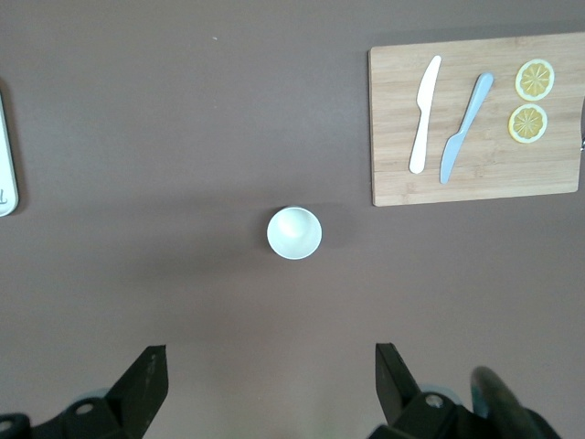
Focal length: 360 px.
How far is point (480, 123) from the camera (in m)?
0.541
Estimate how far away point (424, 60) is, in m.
0.522
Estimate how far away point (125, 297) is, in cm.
60.1
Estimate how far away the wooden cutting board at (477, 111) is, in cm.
54.7
